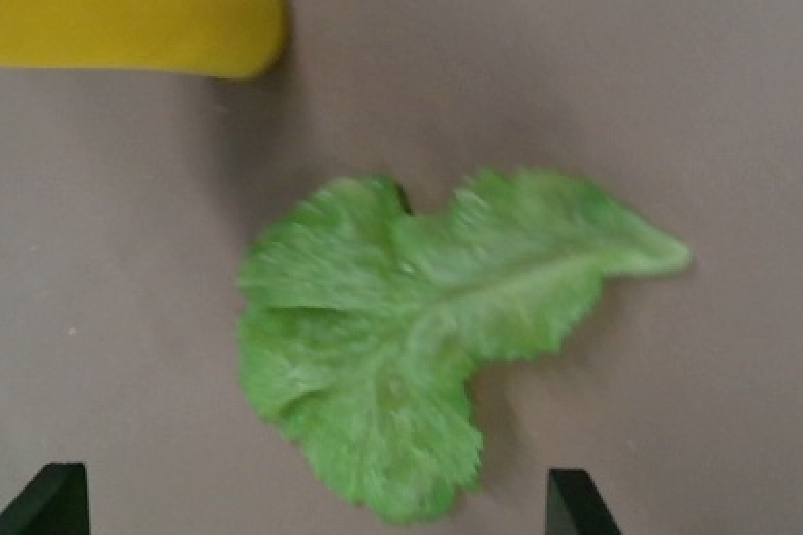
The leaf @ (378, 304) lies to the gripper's right.
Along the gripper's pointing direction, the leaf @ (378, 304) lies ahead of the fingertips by 12cm.
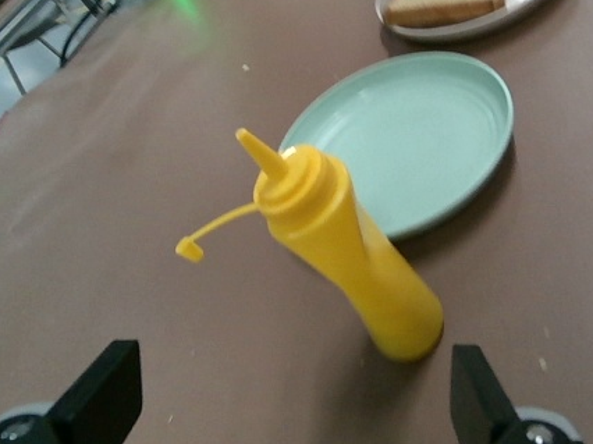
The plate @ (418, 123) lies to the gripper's right.
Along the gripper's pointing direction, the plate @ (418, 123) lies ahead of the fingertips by 29cm.
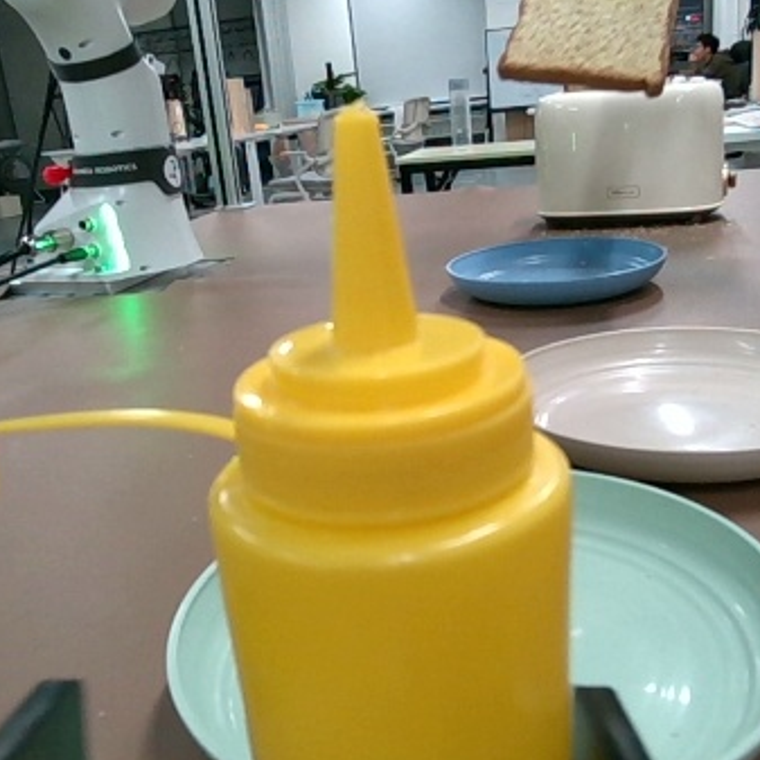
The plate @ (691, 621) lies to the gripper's right.
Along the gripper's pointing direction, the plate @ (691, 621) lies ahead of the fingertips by 12cm.
